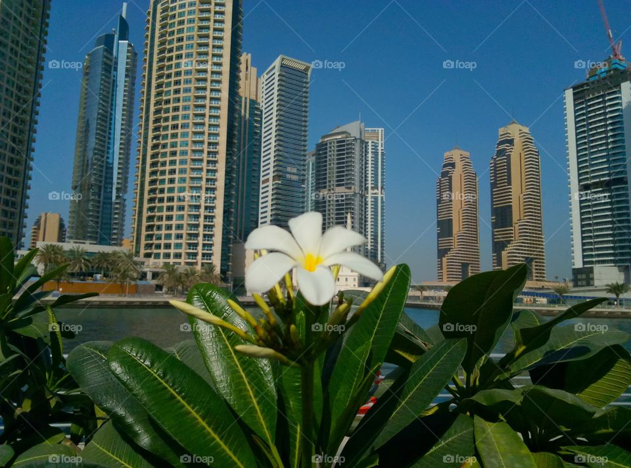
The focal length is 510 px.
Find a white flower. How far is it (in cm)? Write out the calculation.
Pixel: (305, 256)
Edge pixels: (246, 247), (378, 267)
Size in the image = √((378 − 246)² + (267 − 247)²) = 134 px
Real size ≈ 8.2 cm
Depth = focal length × real size / size in the image = 510 × 8.2 / 134 = 31.2 cm
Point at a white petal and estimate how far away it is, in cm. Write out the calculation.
Pixel: (273, 241)
Edge pixels: (248, 235), (300, 248)
Size in the image = √((300 − 248)² + (248 − 235)²) = 54 px
Real size ≈ 3.3 cm
Depth = focal length × real size / size in the image = 510 × 3.3 / 54 = 31.2 cm
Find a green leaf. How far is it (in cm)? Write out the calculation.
Pixel: (367, 343)
Edge pixels: (331, 432), (407, 267)
Size in the image = √((407 − 331)² + (432 − 267)²) = 182 px
Real size ≈ 12.0 cm
Depth = focal length × real size / size in the image = 510 × 12.0 / 182 = 33.6 cm
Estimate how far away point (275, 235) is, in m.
0.316
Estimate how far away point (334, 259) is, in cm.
31.4
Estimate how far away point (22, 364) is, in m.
0.355
